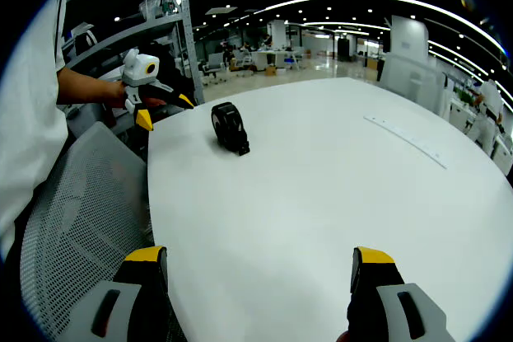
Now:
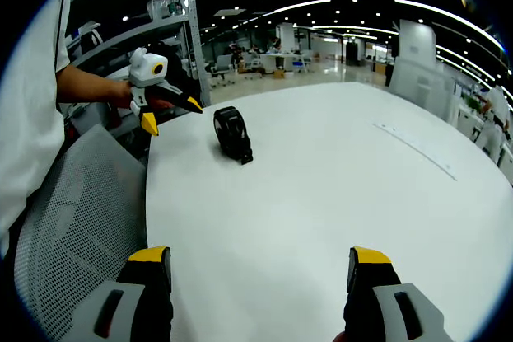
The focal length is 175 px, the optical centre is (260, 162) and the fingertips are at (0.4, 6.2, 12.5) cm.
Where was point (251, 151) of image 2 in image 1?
[248, 143]
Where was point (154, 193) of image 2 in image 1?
[153, 189]
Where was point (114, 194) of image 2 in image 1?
[118, 188]
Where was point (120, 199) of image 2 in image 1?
[123, 195]
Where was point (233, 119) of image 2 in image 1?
[230, 114]
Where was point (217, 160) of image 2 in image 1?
[215, 154]
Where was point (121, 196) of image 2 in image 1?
[124, 191]
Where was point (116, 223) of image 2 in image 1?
[121, 218]
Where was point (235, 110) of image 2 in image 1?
[232, 106]
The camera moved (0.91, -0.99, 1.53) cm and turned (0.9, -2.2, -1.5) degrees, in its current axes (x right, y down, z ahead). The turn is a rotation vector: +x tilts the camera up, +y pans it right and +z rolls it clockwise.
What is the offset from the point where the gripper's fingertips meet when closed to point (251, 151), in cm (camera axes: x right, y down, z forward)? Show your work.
Match in image 1: (248, 143)
Lens distortion: small
Corrected for the turn = (248, 143) rotated by (-0.9, 2.2, 1.5) degrees = (255, 146)
Disparity in y = 146 − 151 = -5 px, too small to triangulate
Depth ≈ 33.2 cm
Right of the camera = (x − centre x) × depth ÷ focal length = (251 − 260) × 33.2 ÷ 175 = -1.7 cm
Down from the camera = (y − centre y) × depth ÷ focal length = (151 − 162) × 33.2 ÷ 175 = -2.1 cm
From the fingertips = (right, down, depth) − fingertips = (-1.7, -2.1, 33.2) − (0.4, 6.2, 12.5) = (-2.1, -8.3, 20.7) cm
Between the fingers? no
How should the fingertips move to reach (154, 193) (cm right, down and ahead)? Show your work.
Match in image 1: (153, 189)
Lens distortion: too large to triangulate
Depth ≈ 27.6 cm
Right of the camera ≈ -19.5 cm
Down from the camera ≈ 5.7 cm
From the fingertips = (right, down, depth) − fingertips = (-19.5, 5.7, 27.6) − (0.4, 6.2, 12.5) = (-19.9, -0.5, 15.1) cm
Between the fingers? no
